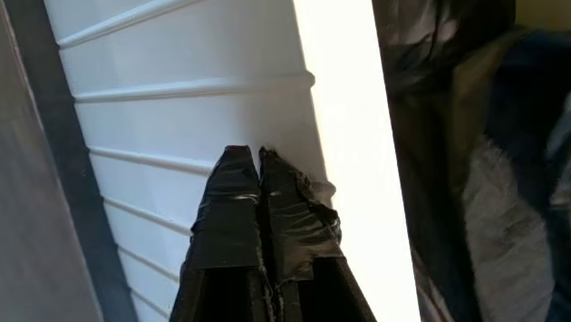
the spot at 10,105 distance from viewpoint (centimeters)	44
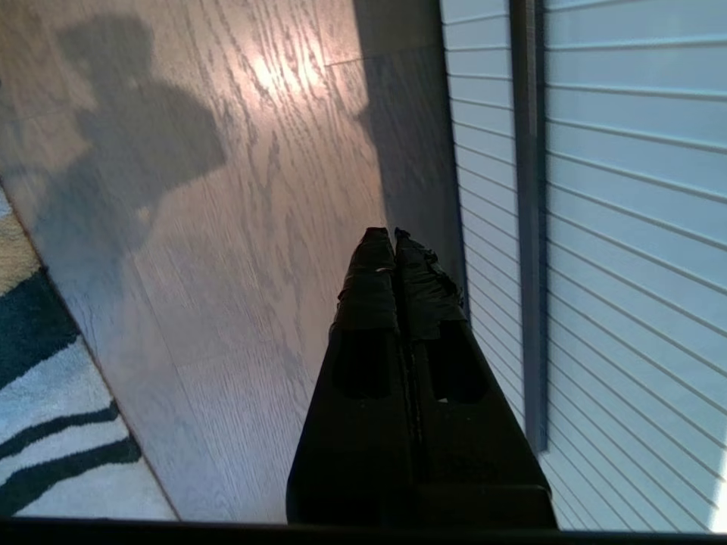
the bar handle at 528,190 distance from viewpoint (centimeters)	34
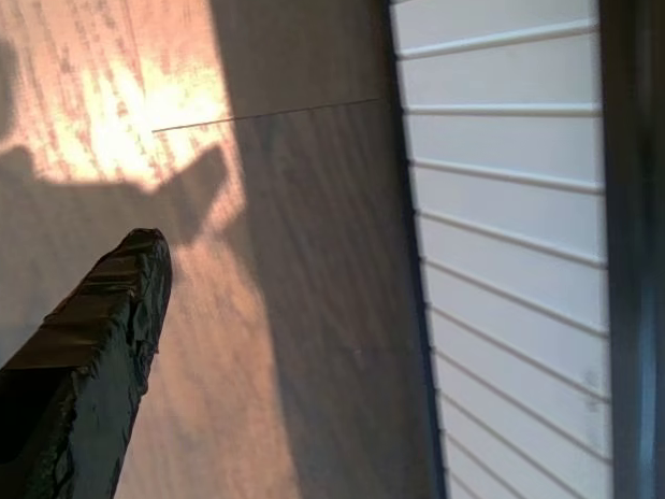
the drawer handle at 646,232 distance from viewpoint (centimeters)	14
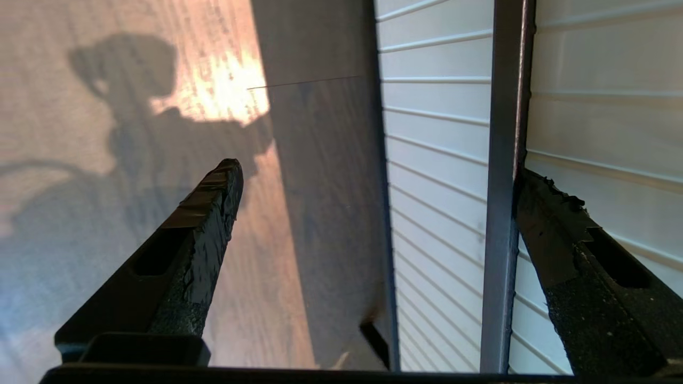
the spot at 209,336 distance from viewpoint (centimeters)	39
